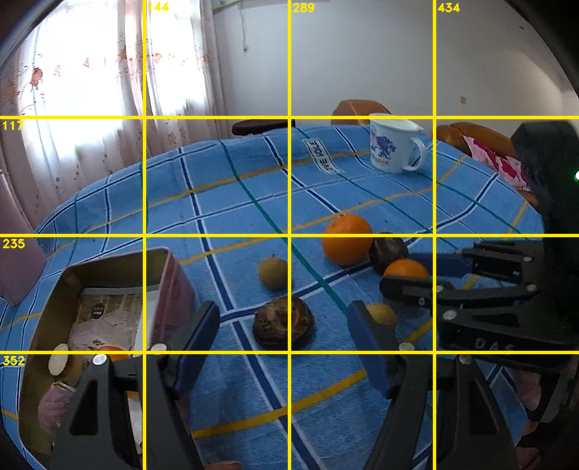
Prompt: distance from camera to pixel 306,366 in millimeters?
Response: 127 mm

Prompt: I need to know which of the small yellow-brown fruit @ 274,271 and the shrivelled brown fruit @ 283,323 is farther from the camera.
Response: The small yellow-brown fruit

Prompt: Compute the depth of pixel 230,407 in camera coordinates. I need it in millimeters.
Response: 107 mm

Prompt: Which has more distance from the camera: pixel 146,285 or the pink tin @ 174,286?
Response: Pixel 146,285

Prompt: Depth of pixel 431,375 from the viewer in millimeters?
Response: 58 mm

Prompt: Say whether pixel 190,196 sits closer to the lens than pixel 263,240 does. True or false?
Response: False

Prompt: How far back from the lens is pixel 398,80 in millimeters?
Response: 1623 mm

